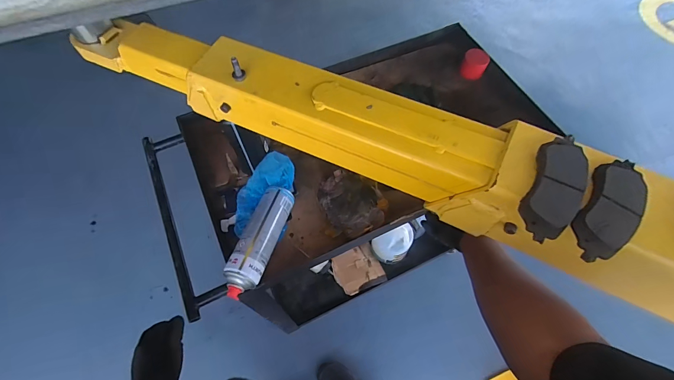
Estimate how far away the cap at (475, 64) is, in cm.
88.3
